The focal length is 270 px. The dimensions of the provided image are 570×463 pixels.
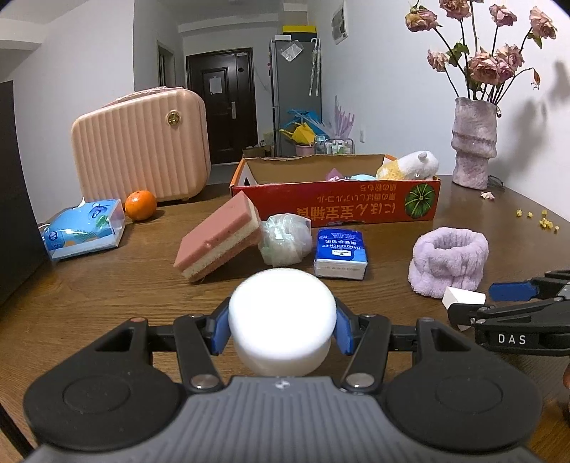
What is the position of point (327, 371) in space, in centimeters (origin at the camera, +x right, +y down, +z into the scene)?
(3.2, 9.6, 17.4)

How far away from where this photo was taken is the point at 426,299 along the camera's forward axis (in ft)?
0.773

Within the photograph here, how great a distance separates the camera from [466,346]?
0.224 ft

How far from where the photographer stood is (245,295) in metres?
0.131

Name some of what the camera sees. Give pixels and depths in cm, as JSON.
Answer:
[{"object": "pink case", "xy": [142, 146], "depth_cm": 45.8}, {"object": "pink sponge block", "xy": [217, 238], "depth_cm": 26.0}, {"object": "red cardboard box", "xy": [335, 206], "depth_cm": 37.7}, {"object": "blue tissue pack", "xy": [340, 253], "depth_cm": 27.5}, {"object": "round white sponge", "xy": [281, 313], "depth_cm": 12.2}, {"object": "plush toy", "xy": [409, 167], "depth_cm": 38.9}]

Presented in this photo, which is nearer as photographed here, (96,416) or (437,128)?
(96,416)

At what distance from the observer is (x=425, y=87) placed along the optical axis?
97.2 cm

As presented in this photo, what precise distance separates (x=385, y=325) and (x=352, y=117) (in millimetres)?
2188

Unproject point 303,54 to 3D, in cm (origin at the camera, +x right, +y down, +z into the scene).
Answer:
(22.9, -209.3, 250.3)

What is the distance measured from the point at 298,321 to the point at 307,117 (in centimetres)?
246.9

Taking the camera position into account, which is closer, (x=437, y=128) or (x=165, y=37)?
(x=437, y=128)

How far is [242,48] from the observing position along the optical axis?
375.9cm

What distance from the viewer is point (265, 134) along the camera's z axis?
4561 mm

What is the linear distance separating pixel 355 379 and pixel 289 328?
5.9 cm

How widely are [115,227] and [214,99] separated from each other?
4.600 metres

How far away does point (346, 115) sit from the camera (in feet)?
6.841

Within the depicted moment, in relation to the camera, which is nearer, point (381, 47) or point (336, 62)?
point (381, 47)

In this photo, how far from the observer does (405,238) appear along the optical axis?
35.2cm
